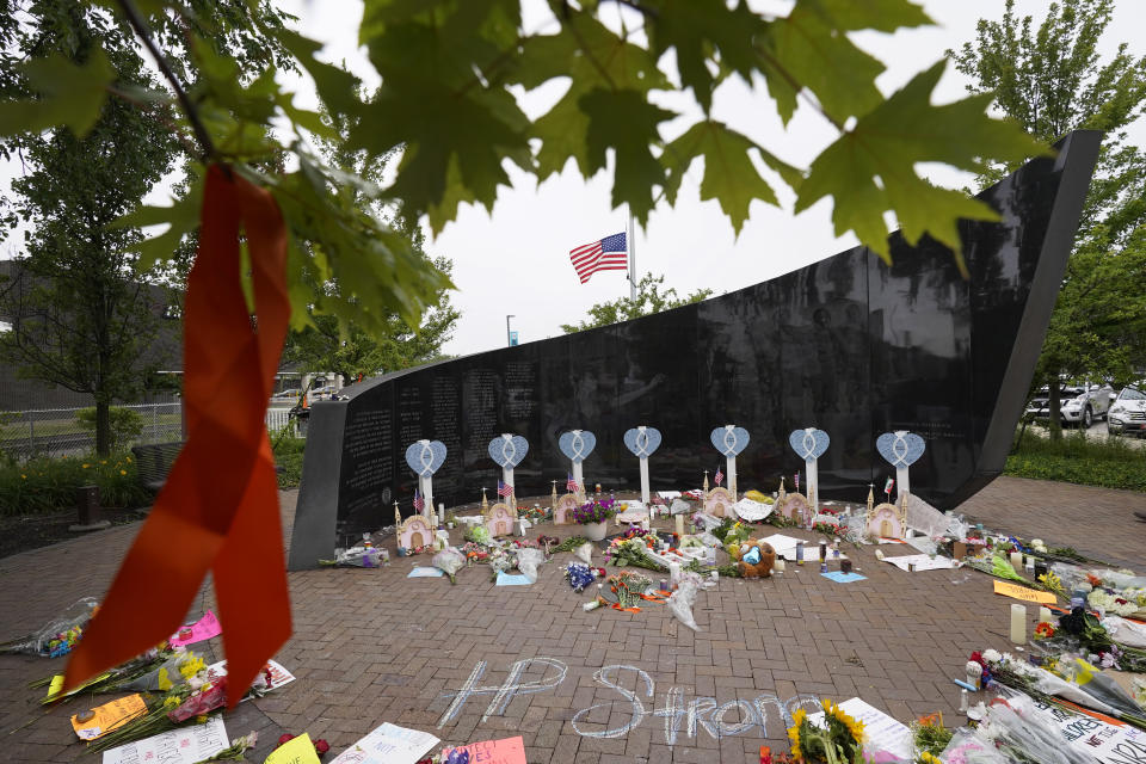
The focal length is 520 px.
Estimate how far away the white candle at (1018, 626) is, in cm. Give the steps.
Opposite edges: (1018, 603), (1017, 645)
Actual span ≈ 37.1 cm
Apparent span = √((1018 - 1017)² + (645 - 603)²) = 42 px
Depth = focal length × actual span / apparent span = 520 × 37.1 / 42 = 459.3 cm
